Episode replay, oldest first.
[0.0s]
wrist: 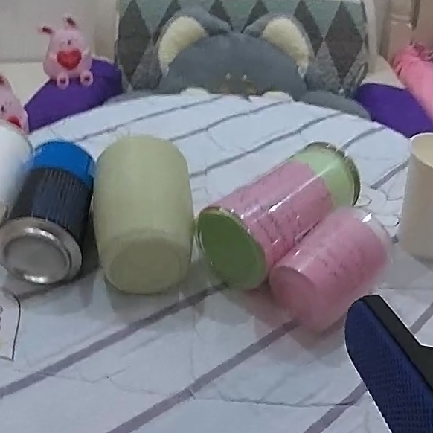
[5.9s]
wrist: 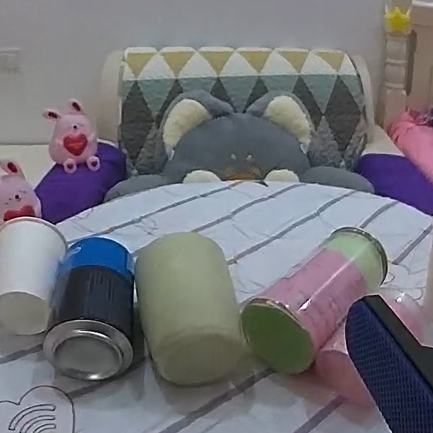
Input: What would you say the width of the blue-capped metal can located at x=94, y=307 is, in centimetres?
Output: 6.1 cm
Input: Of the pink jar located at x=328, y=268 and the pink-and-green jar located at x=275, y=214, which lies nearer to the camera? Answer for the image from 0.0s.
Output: the pink jar
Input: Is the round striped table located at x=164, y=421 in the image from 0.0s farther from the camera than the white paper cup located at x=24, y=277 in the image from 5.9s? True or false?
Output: false
